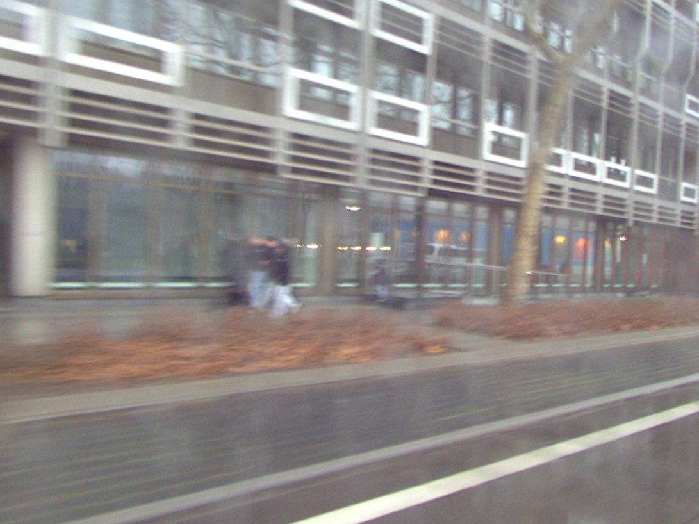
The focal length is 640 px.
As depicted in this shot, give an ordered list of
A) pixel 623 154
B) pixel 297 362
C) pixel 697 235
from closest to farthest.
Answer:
pixel 297 362 → pixel 623 154 → pixel 697 235

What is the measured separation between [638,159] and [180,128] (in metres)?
20.1

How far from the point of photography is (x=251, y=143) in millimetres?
14248

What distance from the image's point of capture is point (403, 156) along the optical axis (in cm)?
1755

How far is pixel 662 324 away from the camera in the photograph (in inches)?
602

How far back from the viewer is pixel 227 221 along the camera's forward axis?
24.4 meters

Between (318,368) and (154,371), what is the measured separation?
6.73 ft

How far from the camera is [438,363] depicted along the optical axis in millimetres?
8784

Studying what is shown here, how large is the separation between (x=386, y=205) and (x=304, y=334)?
971 centimetres

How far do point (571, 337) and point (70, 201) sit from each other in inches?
646

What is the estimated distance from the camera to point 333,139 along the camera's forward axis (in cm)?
1709

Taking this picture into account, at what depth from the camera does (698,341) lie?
517 inches

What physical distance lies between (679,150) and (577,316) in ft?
75.1

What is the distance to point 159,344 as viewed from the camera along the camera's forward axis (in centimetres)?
867

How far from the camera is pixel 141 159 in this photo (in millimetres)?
14617

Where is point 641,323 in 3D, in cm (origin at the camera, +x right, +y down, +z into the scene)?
(681, 137, 1467)

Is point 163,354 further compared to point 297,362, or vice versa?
point 297,362

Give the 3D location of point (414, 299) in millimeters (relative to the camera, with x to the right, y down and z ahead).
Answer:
(1747, 968, 16957)

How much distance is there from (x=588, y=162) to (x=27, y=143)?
68.8 ft

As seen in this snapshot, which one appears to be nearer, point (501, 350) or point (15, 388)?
point (15, 388)

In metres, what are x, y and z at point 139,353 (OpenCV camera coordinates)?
(-2.50, 1.05, 7.63)

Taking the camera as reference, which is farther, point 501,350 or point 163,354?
point 501,350

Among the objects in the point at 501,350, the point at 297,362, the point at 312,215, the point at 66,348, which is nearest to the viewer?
the point at 66,348
